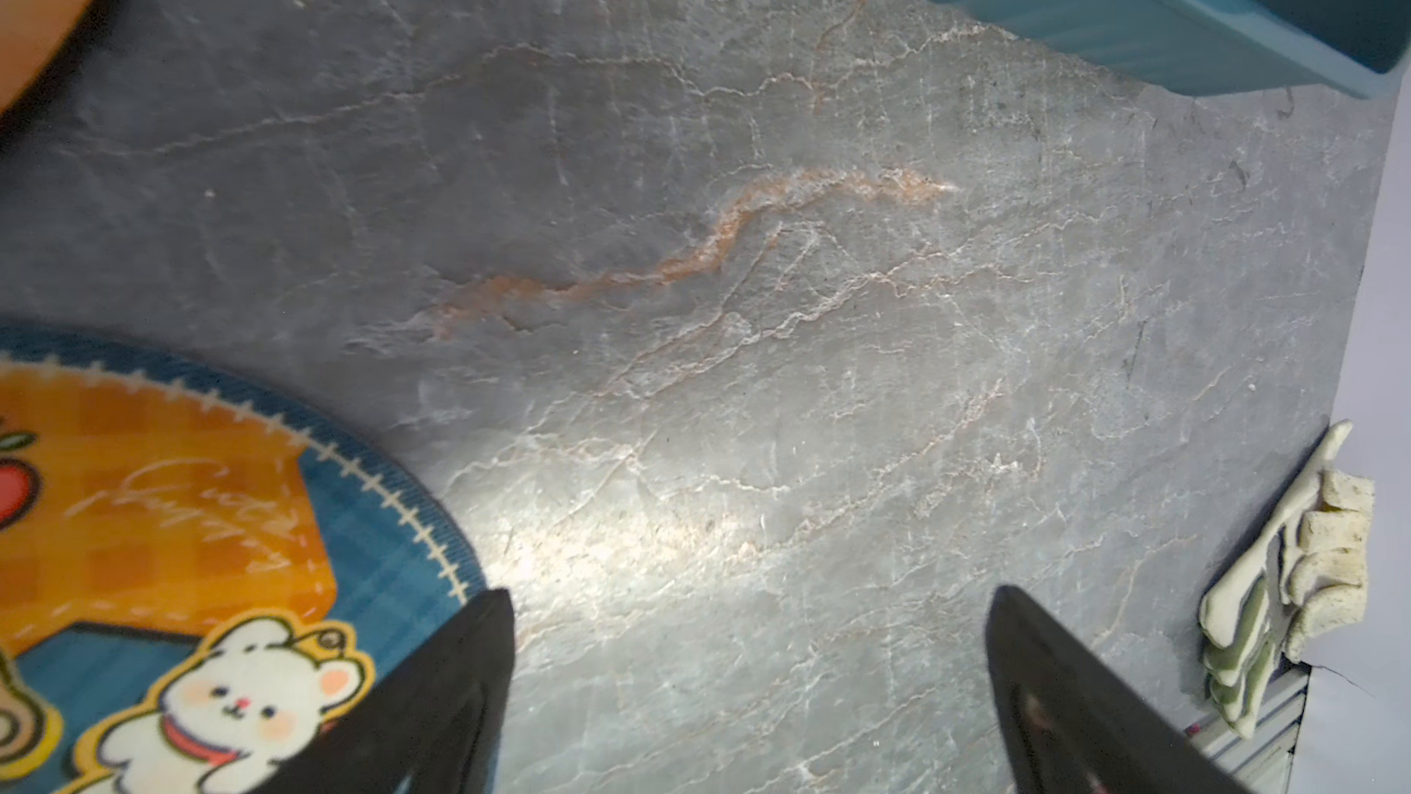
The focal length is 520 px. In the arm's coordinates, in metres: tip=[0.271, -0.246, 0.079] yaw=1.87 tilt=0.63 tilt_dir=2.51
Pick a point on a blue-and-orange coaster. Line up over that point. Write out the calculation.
Blue-and-orange coaster: pixel (220, 564)
Where the gripper would land: (623, 490)
Error right in the image ≈ -0.085 m
Error up in the image ≈ 0.003 m
Image right, in the arm's axes = (cos(yaw), sin(yaw)) = (cos(1.87), sin(1.87)) = (-0.295, 0.956)
Image up, in the arm's axes = (-sin(yaw), cos(yaw)) = (-0.956, -0.295)
Move = error right · image right + error up · image up = -0.085 · (-0.295, 0.956) + 0.003 · (-0.956, -0.295) = (0.022, -0.082) m
Goal = tip + move = (0.271, -0.246) + (0.022, -0.082) = (0.293, -0.328) m
Distance to move = √(0.022² + (-0.082)²) = 0.085 m
Already lined up (within 0.02 m)? 0.085 ≥ 0.02, so no
